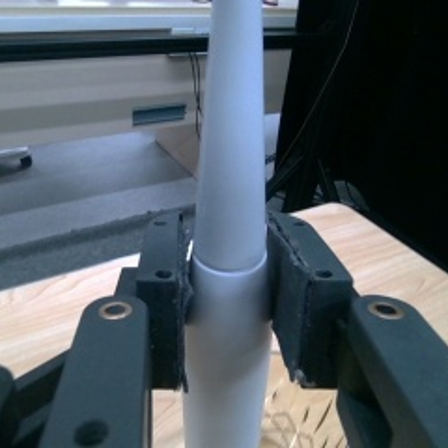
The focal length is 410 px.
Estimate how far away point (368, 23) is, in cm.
118.0
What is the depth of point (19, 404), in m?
0.06
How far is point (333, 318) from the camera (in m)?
0.08
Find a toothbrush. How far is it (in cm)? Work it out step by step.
Pixel: (226, 280)
Endpoints: (195, 223), (266, 225)
Span in the image = √((266 - 195)² + (225 - 223)²) = 71 px
Actual span ≈ 1.6 cm
Distance from the camera = focal length · actual span / span in the image = 410 · 1.6 / 71 = 9.2 cm
